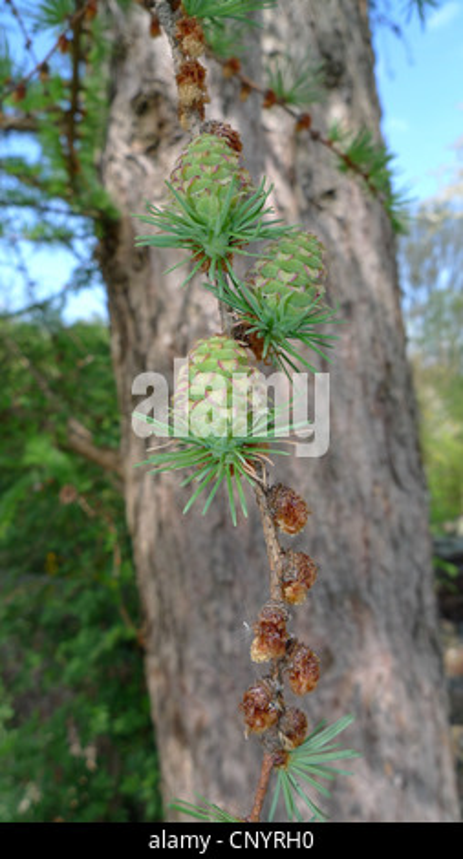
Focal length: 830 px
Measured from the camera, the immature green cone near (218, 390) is 19.6 cm away.
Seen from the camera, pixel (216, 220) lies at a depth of 20.1 cm.
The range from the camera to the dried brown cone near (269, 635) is 19.3 cm.
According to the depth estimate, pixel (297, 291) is 21.5 cm from the camera.
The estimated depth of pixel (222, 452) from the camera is 19.8 cm.
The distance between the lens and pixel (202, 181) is 20.4 cm.
